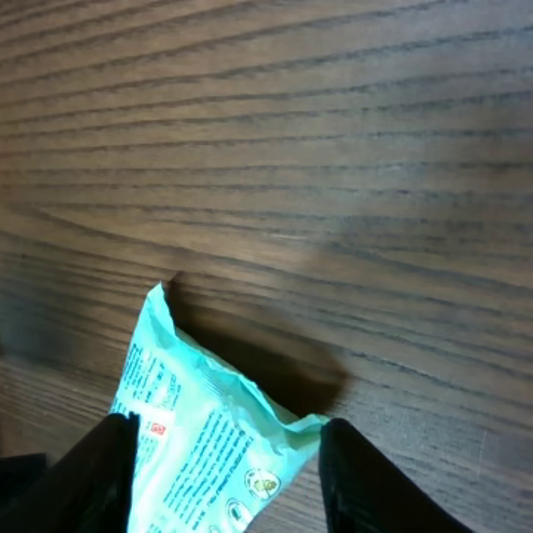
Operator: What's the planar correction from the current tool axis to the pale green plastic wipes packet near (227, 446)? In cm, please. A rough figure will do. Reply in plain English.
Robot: Before approaching the pale green plastic wipes packet, the arm must first move 0 cm to the left and 5 cm down.
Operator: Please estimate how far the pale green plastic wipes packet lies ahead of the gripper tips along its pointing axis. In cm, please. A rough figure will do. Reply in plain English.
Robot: In the gripper's forward direction, the gap from the tips to the pale green plastic wipes packet measures 5 cm.
